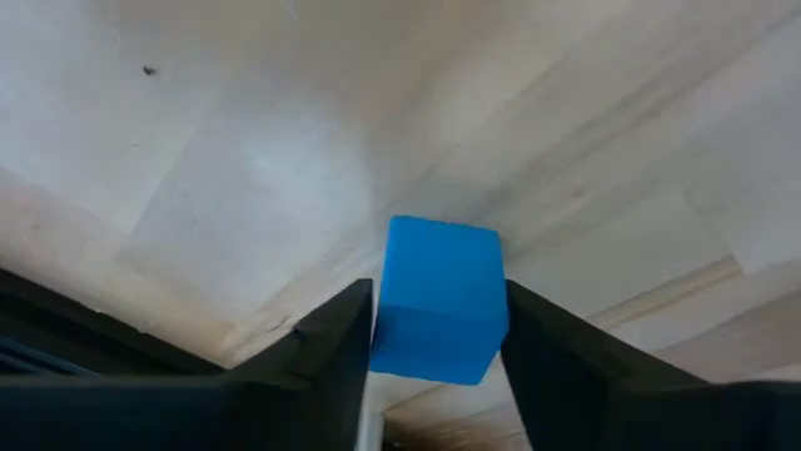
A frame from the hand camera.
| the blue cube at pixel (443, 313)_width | 28 mm |
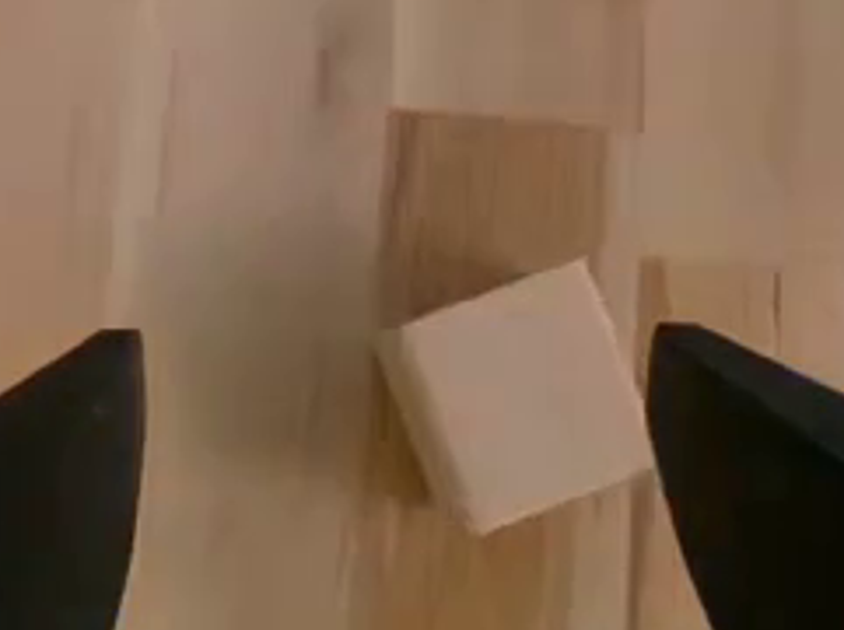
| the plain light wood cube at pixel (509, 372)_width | 32 mm |
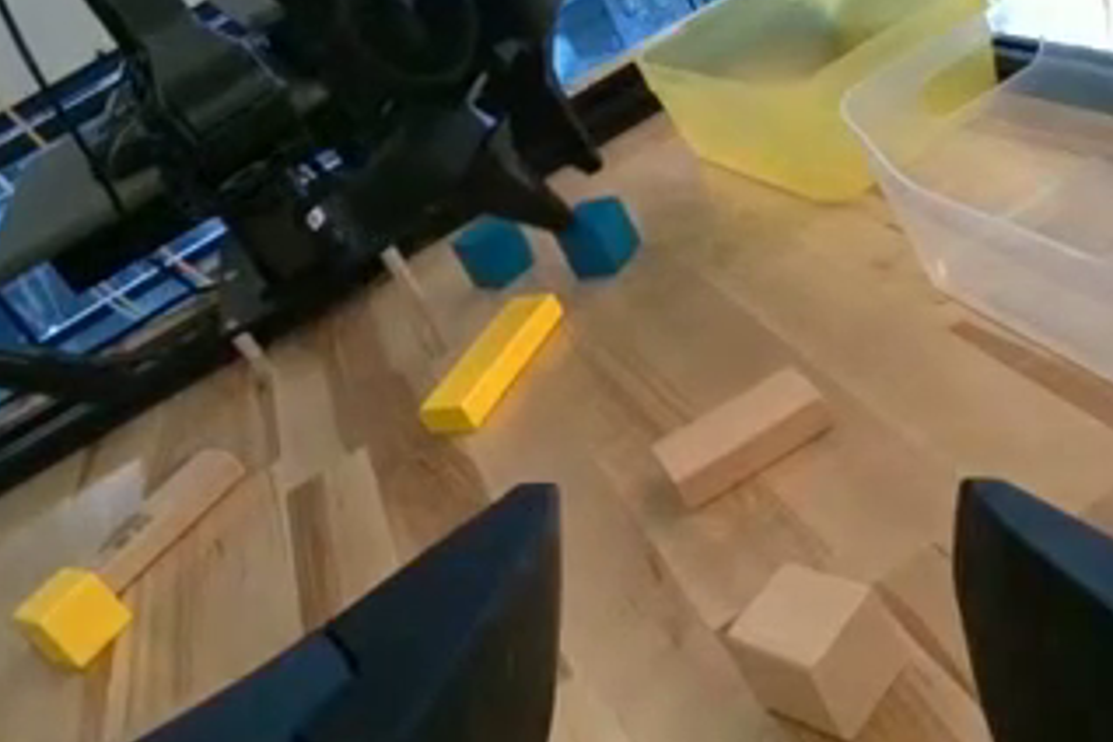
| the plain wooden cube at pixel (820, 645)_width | 42 mm |
